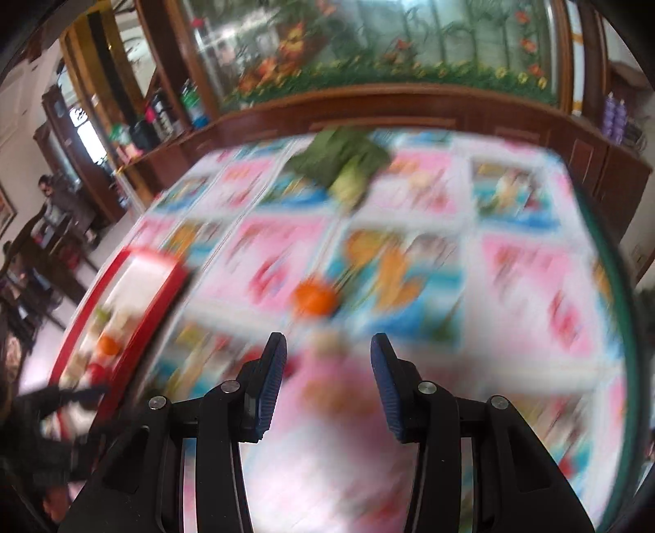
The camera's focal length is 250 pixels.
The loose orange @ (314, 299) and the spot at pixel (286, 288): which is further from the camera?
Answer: The spot at pixel (286, 288)
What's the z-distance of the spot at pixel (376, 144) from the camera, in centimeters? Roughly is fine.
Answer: 26 cm
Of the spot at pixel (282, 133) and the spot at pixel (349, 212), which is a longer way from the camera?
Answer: The spot at pixel (282, 133)
